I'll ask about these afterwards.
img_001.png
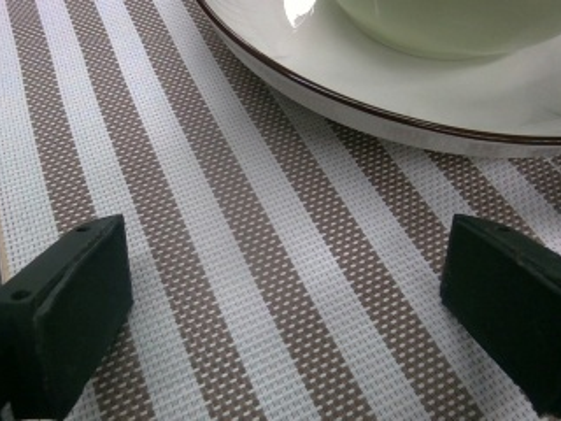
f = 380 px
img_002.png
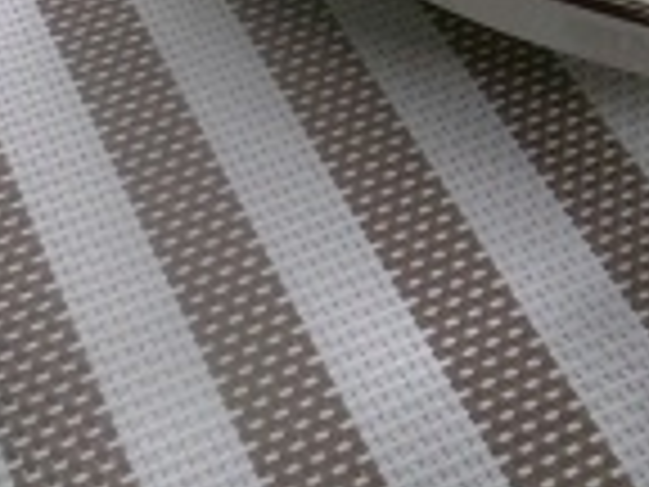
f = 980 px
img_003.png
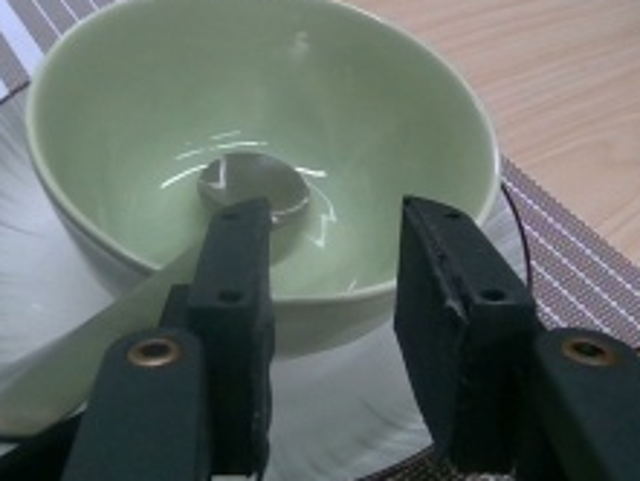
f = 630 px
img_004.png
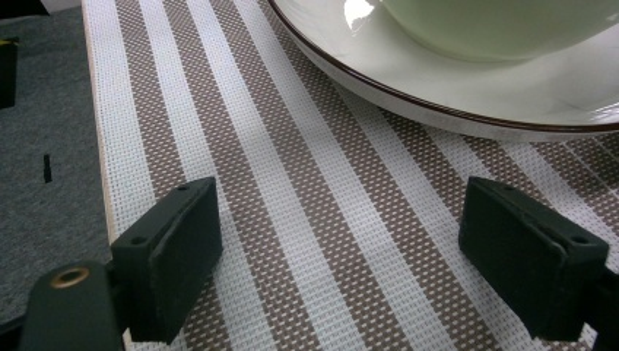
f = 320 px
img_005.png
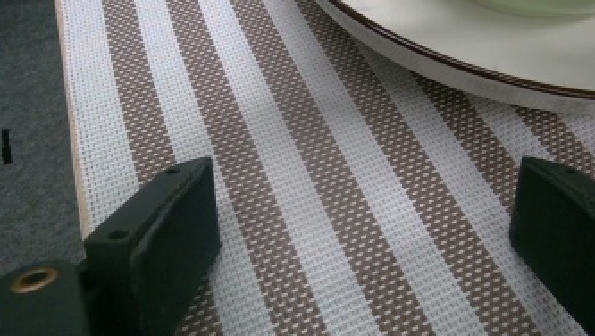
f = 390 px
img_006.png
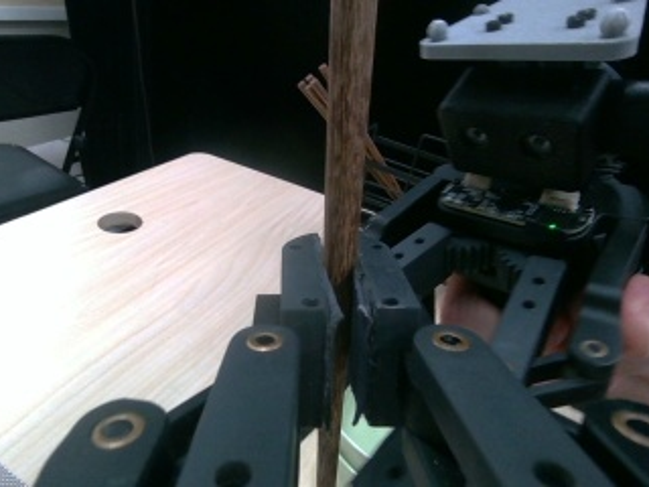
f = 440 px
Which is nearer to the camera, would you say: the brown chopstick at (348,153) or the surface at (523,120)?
the brown chopstick at (348,153)
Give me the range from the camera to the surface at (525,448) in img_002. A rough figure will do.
10 centimeters
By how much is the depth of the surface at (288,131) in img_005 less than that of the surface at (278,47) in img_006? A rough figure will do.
105 centimeters
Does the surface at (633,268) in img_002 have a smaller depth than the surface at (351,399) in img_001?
no
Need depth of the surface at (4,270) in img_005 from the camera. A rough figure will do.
79 centimeters
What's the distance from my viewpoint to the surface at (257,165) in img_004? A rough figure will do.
12 centimeters
